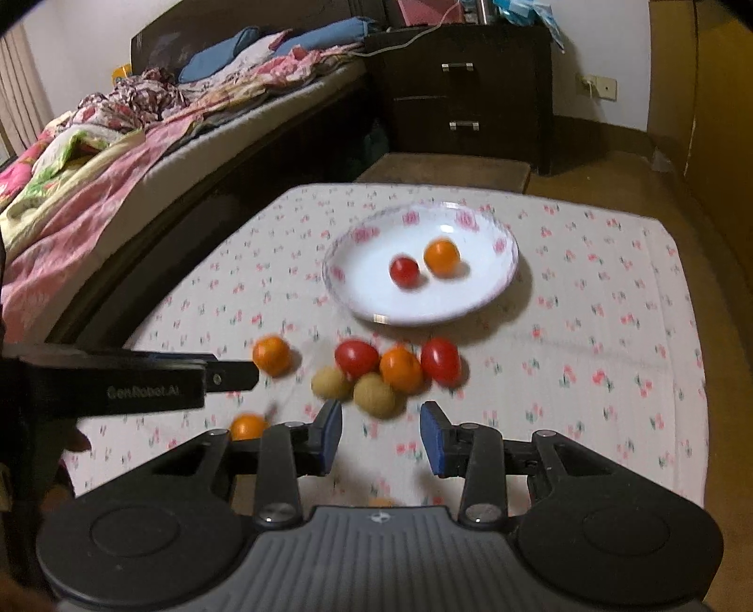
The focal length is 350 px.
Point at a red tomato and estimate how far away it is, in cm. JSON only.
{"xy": [404, 272], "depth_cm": 32.3}
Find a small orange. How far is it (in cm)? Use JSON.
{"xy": [441, 257], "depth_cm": 32.1}
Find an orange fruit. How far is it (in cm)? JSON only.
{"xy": [401, 368], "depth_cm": 25.2}
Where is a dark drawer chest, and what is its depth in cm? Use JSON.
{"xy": [471, 94], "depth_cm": 87.6}
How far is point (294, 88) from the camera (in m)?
0.657
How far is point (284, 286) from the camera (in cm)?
38.1
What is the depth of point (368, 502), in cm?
21.4
